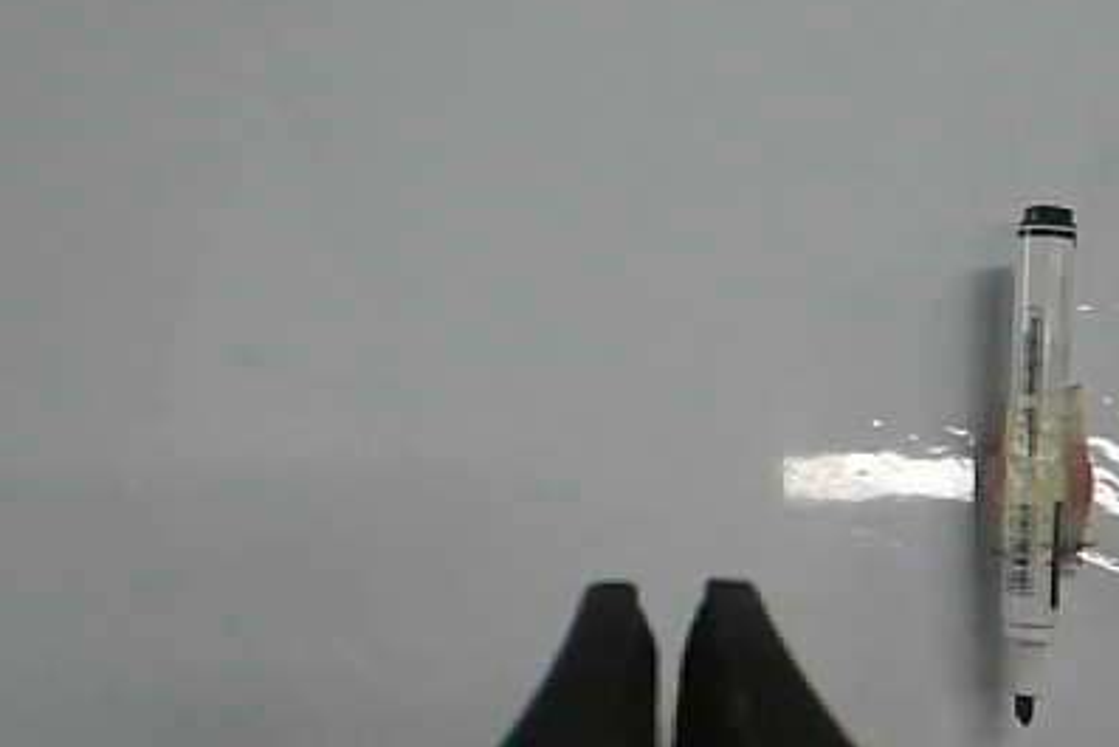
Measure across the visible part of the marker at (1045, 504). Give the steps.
True size ≈ 12.7 cm
Edges: (1045, 207), (1045, 669)
Size in pixels = 669 - 207 = 462 px
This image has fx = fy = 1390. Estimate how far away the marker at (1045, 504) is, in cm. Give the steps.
Distance = focal length · true size / size in pixels = 1390 · 12.7 / 462 = 38.2 cm
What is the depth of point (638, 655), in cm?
9.9
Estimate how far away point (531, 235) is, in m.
0.403
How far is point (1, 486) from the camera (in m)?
0.393
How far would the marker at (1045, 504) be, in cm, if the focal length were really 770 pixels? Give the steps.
Distance = focal length · true size / size in pixels = 770 · 12.7 / 462 = 21.2 cm
